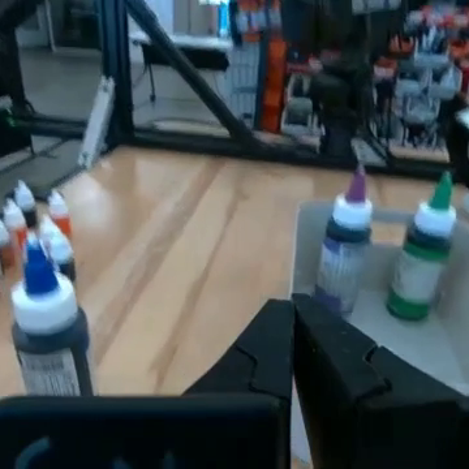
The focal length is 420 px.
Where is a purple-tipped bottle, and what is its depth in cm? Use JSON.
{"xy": [347, 240], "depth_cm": 31.1}
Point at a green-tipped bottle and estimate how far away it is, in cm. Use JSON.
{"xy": [425, 249], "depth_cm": 31.5}
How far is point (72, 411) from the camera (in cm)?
3.5
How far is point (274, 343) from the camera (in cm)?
7.5
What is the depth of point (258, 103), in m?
2.494
